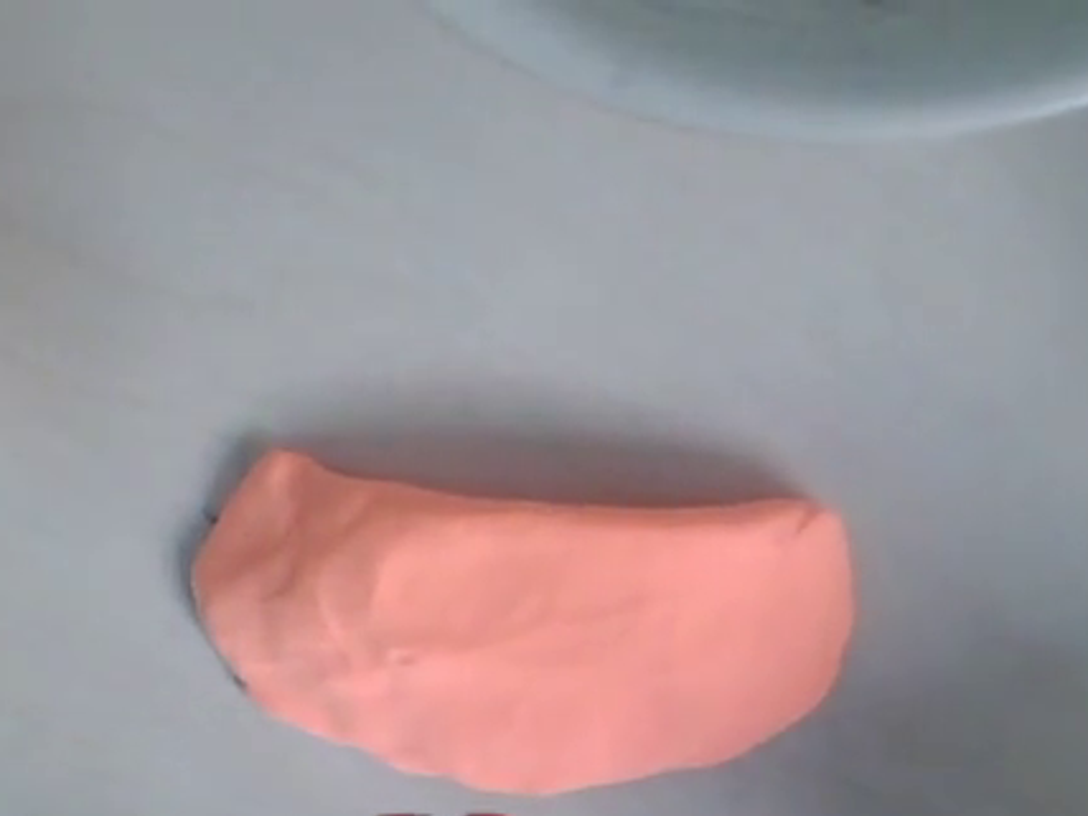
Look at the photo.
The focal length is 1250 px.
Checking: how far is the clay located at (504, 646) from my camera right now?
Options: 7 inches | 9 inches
7 inches
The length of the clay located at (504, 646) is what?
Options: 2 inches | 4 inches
4 inches
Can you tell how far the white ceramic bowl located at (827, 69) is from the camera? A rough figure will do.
4 inches
